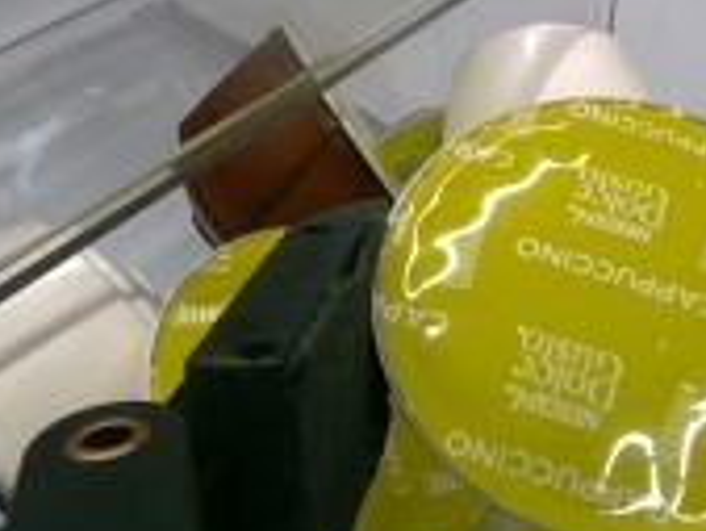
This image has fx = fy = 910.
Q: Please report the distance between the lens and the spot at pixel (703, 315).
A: 8.5 cm
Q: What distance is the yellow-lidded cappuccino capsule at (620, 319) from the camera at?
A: 8.5 cm
